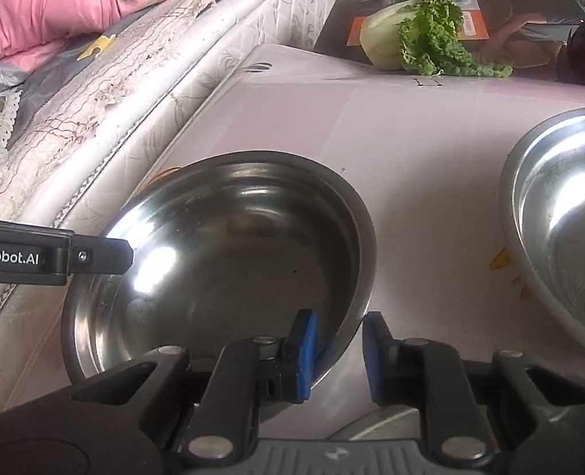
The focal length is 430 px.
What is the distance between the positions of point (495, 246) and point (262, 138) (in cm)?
20.3

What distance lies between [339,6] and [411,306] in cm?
57.4

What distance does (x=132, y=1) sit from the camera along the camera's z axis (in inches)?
22.79

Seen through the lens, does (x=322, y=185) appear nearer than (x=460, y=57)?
Yes

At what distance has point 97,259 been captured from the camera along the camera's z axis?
17.8cm

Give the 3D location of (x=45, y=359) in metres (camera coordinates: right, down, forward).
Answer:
(-0.174, 0.085, 0.256)

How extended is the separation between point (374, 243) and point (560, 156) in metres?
0.124

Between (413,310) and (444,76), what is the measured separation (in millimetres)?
251

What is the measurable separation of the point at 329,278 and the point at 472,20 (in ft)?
1.617

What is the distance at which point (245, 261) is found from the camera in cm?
21.2

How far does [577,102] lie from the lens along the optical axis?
26.1 cm

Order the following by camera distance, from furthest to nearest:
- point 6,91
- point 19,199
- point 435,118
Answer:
point 6,91 → point 19,199 → point 435,118

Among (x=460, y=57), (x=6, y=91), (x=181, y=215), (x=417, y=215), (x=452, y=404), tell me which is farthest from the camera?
(x=6, y=91)

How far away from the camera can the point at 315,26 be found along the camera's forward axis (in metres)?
0.839

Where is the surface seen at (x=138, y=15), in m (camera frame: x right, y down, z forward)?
(-0.256, -0.350, 0.593)

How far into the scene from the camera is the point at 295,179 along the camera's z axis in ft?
0.673

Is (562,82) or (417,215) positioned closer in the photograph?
(417,215)

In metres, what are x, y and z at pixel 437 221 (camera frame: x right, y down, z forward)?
(0.082, -0.009, 0.235)

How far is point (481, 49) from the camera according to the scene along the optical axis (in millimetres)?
442

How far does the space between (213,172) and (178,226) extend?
0.112 ft

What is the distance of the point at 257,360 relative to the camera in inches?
3.56

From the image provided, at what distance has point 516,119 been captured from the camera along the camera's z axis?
0.265m

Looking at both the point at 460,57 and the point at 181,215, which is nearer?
the point at 181,215
